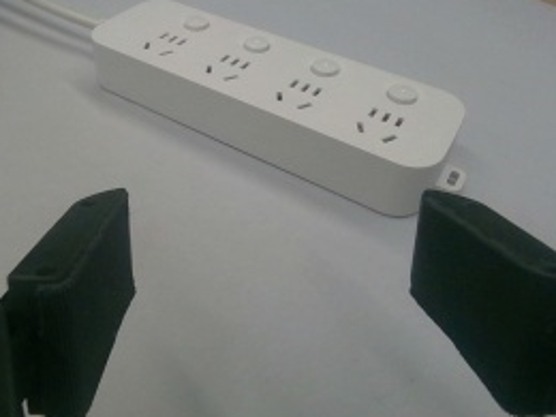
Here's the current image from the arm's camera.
The power strip appears at a camera distance of 0.223 m.
In real life, the power strip is about 0.191 m long.
